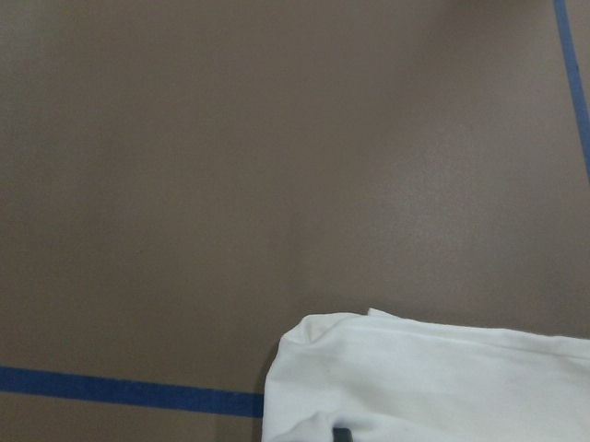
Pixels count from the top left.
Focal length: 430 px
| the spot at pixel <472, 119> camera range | 0.275 m. |
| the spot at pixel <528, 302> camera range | 0.231 m. |
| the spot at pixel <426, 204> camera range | 0.247 m. |
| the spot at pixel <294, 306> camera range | 0.215 m. |
